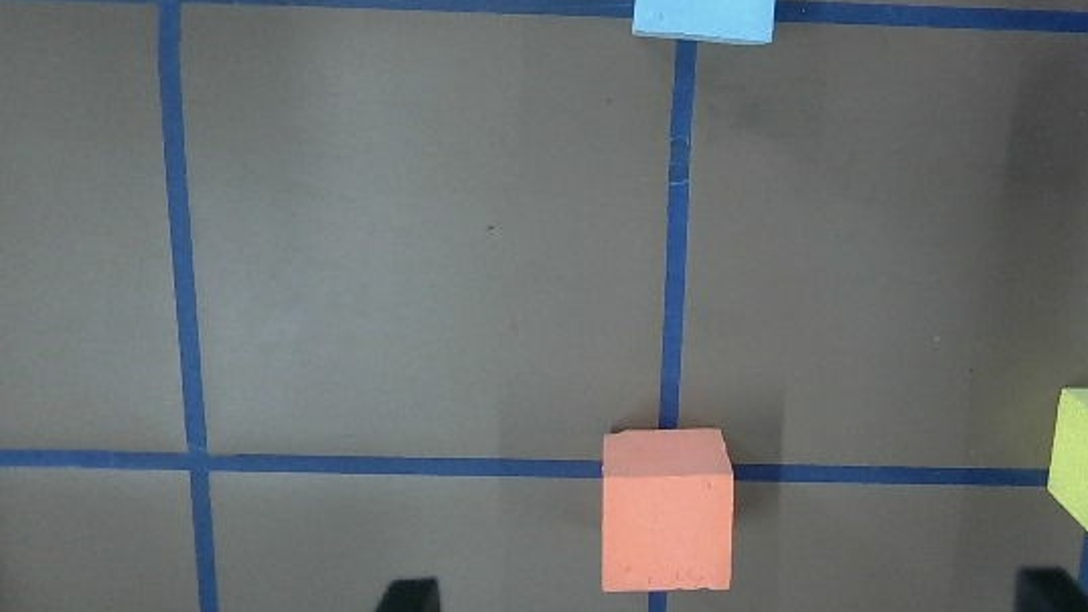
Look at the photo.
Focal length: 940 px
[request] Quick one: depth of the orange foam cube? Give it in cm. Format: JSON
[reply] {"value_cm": 43.7}
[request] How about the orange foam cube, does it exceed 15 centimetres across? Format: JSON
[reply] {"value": false}
